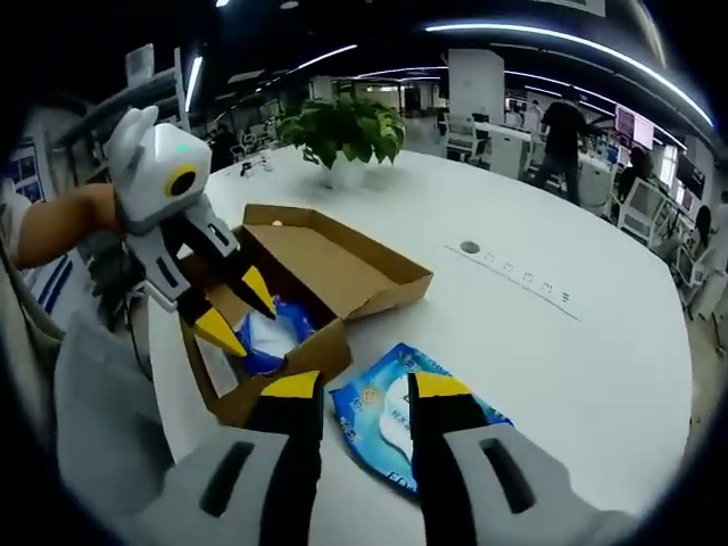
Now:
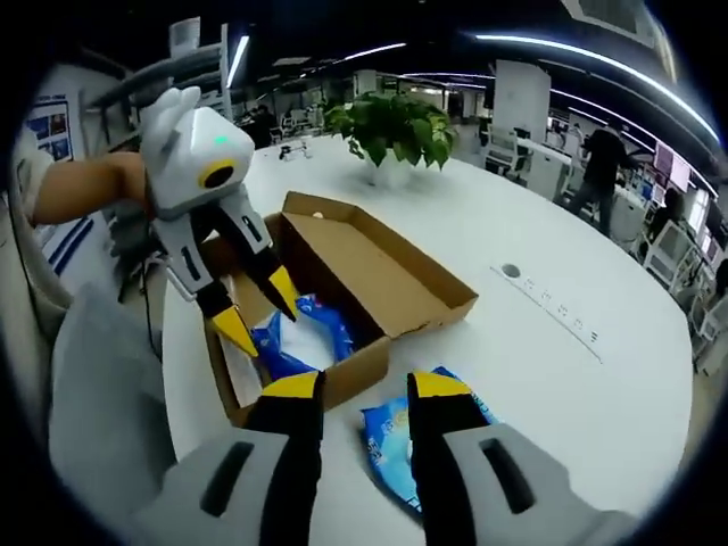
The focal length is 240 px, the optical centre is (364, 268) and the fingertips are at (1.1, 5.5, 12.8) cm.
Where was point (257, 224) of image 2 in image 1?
[223, 230]
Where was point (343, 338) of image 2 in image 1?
[306, 329]
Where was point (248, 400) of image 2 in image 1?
[226, 393]
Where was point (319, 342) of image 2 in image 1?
[285, 336]
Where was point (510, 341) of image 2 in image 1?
[471, 312]
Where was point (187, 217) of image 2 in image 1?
[157, 230]
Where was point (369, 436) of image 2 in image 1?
[340, 416]
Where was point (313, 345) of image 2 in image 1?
[281, 339]
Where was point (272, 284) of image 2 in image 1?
[246, 284]
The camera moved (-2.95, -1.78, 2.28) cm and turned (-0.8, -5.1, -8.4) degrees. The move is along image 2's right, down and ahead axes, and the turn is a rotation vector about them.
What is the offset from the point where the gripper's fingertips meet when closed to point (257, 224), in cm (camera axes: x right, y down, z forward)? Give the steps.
Same point in image 1: (223, 230)
Lens distortion: too large to triangulate
Depth by eye ≈ 19.1 cm
Right of the camera ≈ -9.3 cm
Down from the camera ≈ -3.8 cm
From the fingertips = (right, down, depth) - fingertips = (-9.3, -3.8, 19.1) - (1.1, 5.5, 12.8) = (-10.4, -9.3, 6.3) cm
Between the fingers? no
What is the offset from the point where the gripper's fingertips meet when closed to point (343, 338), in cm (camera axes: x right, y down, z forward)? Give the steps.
Same point in image 1: (306, 329)
Lens distortion: too large to triangulate
Depth by eye ≈ 24.4 cm
Right of the camera ≈ -2.2 cm
Down from the camera ≈ 7.3 cm
From the fingertips = (right, down, depth) - fingertips = (-2.2, 7.3, 24.4) - (1.1, 5.5, 12.8) = (-3.3, 1.8, 11.6) cm
Between the fingers? no
